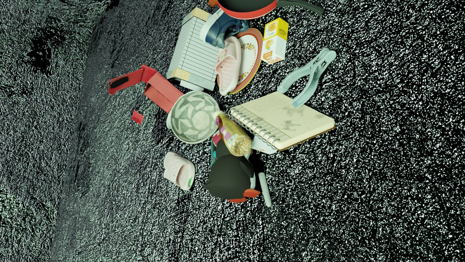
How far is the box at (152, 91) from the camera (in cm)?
125.4
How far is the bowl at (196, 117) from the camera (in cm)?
113.0
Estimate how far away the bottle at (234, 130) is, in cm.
85.6
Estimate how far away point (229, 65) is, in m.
1.06
